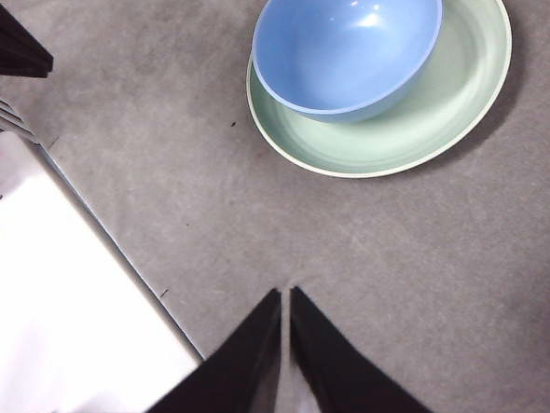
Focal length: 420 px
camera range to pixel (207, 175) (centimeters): 37.3
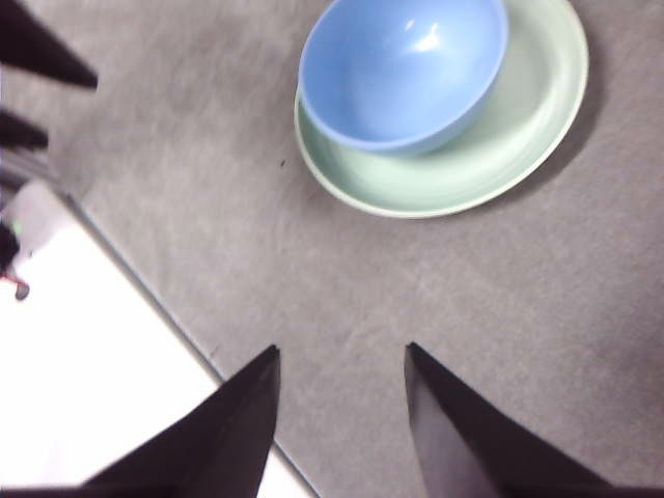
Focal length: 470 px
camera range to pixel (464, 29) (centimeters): 32.8
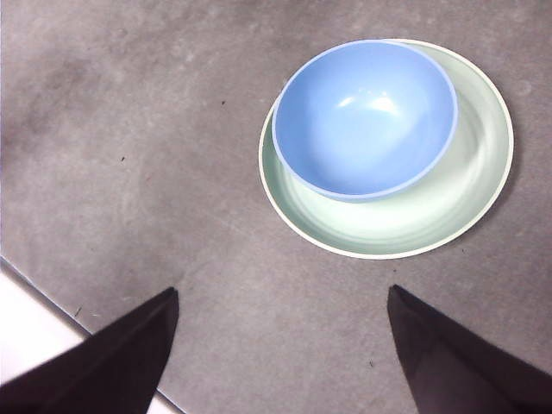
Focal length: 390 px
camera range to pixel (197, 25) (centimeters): 45.5
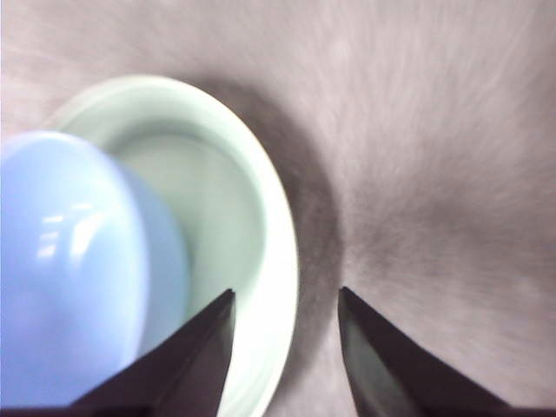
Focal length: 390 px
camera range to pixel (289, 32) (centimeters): 19.8
